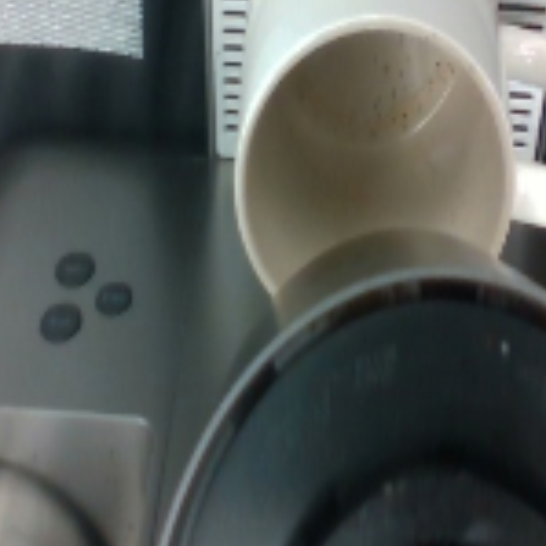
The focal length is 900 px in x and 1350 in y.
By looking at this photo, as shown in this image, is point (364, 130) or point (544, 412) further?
point (364, 130)

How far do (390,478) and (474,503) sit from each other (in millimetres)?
14

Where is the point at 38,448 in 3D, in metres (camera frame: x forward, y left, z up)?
(0.340, 0.088, -0.044)

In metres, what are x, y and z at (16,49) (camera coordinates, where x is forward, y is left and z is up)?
(0.426, 0.122, 0.071)

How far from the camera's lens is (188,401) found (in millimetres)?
335

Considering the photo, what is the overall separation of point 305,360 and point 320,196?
0.706 ft

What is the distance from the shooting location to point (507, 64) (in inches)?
13.94

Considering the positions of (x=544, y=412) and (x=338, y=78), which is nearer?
(x=544, y=412)

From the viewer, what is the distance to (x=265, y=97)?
0.29 metres

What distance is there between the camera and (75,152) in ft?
1.39

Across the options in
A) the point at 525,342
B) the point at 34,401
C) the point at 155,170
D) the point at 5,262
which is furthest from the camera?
the point at 155,170

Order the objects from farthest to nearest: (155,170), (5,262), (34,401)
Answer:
(155,170) > (5,262) > (34,401)

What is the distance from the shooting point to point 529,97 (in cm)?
38.6

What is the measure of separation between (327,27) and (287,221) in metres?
0.08

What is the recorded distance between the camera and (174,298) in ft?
1.20

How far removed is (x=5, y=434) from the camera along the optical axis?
0.34m

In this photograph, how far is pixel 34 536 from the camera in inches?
13.46

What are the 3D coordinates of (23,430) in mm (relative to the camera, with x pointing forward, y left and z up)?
(337, 93, -39)

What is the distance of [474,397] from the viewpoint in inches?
6.21

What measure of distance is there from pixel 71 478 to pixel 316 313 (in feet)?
0.69

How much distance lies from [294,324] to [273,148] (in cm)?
19.7

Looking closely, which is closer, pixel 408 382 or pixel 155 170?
pixel 408 382
